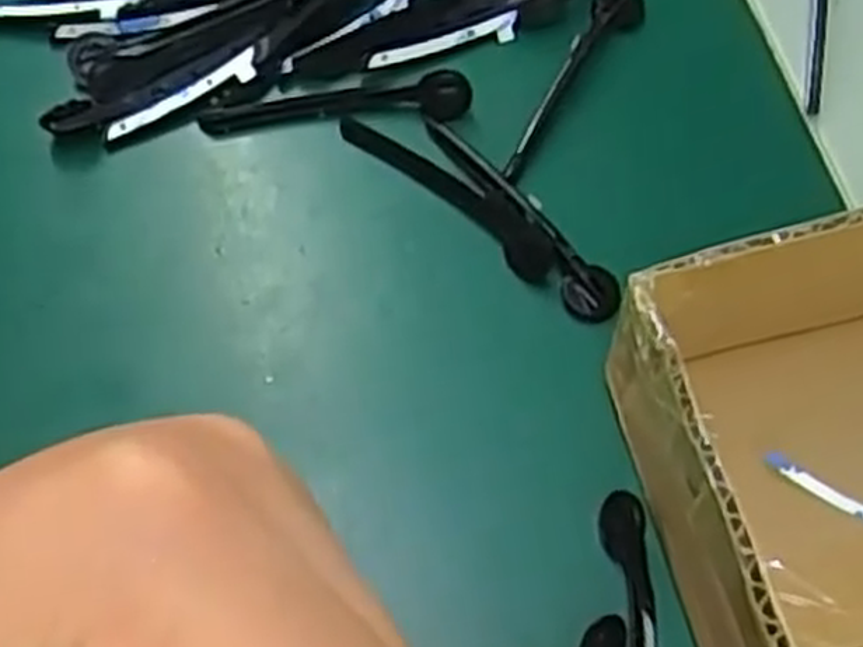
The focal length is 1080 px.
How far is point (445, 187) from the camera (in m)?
0.283
